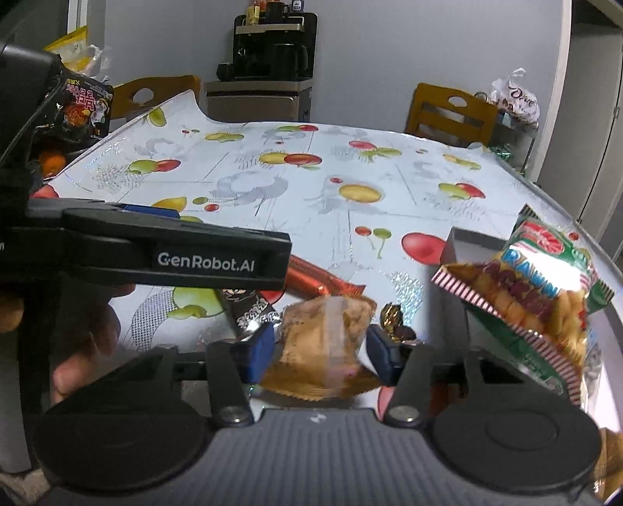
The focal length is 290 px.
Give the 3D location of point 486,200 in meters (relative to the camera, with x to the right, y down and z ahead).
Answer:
(0.269, -0.093, 0.397)

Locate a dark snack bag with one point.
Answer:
(84, 108)

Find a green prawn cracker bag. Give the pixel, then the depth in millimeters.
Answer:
(537, 296), 117 millimeters

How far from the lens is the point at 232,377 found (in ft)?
0.230

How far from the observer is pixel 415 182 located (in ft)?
1.344

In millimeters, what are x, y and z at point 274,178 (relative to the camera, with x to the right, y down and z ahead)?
(-58, -111, 384)

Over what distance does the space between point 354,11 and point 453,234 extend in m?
1.377

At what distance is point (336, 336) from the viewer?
4.91 inches

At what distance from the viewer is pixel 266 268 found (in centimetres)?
10.3

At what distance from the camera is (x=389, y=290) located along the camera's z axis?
0.229 meters

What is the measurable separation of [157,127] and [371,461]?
63.7 centimetres

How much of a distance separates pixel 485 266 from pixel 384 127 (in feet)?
4.581

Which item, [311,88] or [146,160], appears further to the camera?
[311,88]

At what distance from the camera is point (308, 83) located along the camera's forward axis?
1127mm

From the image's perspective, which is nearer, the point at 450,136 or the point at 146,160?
the point at 146,160

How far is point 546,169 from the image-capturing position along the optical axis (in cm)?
187.4

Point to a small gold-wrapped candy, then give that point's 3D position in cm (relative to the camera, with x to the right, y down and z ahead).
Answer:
(393, 317), at (5.3, 4.1, 19.4)

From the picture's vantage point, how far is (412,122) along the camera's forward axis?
1.276 m

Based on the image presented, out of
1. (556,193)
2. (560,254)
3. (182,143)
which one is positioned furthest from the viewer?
(556,193)

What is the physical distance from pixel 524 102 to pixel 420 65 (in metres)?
0.527
